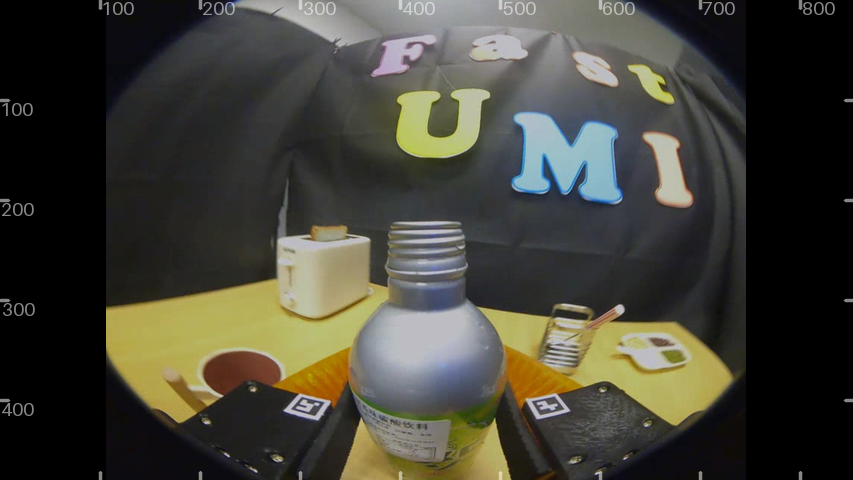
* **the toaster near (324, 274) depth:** 434 mm
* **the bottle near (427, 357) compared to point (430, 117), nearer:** the bottle near (427, 357)
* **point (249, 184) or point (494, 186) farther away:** point (249, 184)
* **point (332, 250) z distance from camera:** 454 mm
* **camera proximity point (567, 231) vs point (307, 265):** point (307, 265)
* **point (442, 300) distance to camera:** 82 mm
